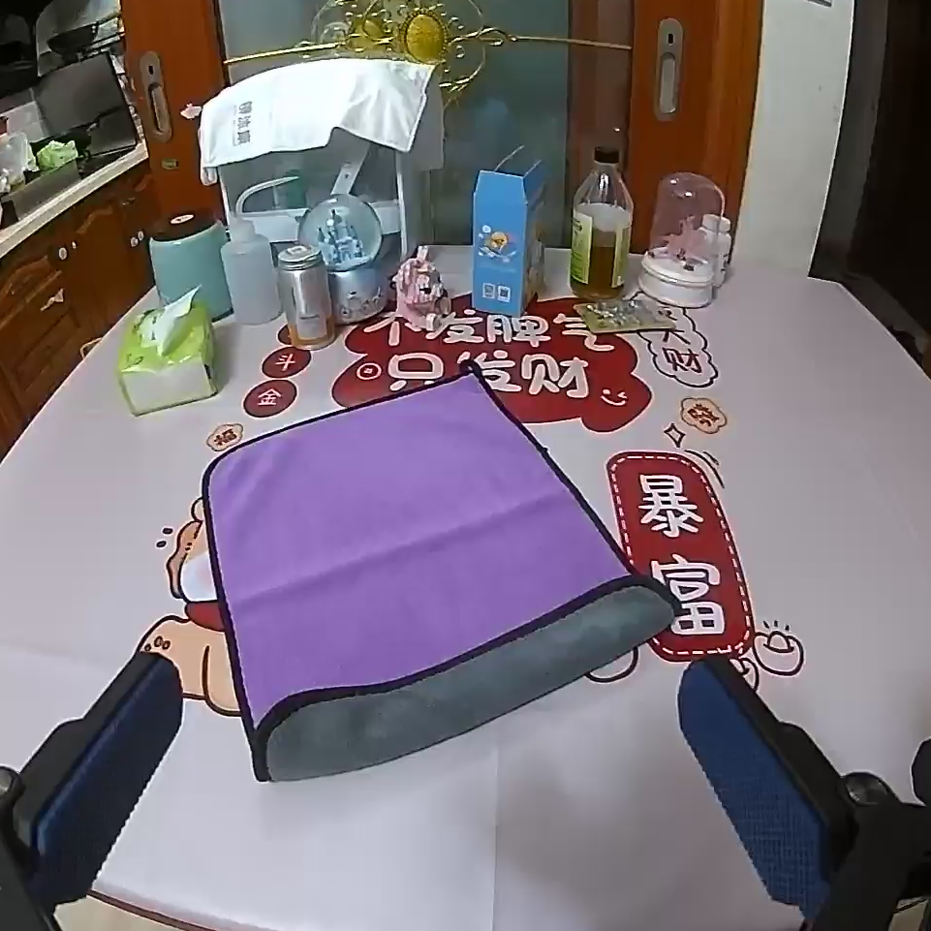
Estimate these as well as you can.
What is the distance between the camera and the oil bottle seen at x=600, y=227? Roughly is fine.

It's about 65cm away.

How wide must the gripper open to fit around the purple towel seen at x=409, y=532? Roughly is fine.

roughly 30cm

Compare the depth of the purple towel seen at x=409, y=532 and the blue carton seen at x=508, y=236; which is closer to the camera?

The purple towel is closer to the camera.

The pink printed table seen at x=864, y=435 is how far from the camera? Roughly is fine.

The pink printed table seen at x=864, y=435 sits about 53cm away.

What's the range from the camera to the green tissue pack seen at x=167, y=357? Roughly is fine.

Around 57cm.

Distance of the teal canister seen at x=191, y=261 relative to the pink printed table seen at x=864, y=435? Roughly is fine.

Roughly 82cm in a straight line.

